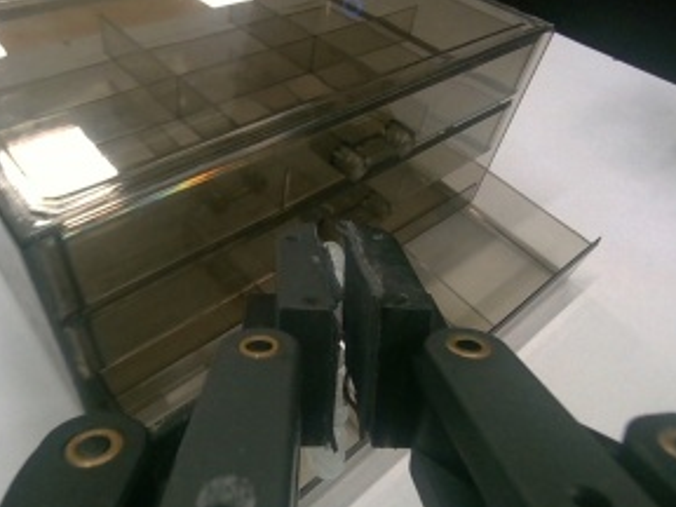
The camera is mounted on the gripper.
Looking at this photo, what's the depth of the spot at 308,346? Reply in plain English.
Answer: 8.0 centimeters from the camera.
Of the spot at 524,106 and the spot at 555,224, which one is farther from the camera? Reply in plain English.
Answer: It would be the spot at 524,106.
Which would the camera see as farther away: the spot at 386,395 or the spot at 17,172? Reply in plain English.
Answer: The spot at 17,172, it's more distant.
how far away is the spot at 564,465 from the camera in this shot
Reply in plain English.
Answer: 5.5 centimeters or so.
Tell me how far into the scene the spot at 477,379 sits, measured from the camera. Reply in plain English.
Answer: The spot at 477,379 sits about 6.8 centimeters away.
